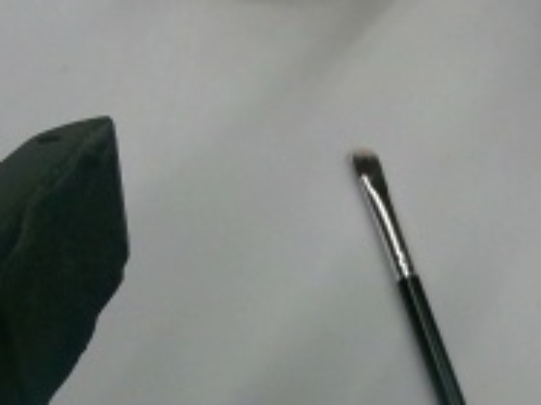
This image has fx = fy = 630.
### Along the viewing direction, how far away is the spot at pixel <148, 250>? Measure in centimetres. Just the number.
20.5

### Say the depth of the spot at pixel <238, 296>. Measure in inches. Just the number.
7.8

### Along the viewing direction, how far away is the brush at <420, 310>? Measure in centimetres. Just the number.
19.4

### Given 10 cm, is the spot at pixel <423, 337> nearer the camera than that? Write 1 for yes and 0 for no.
0

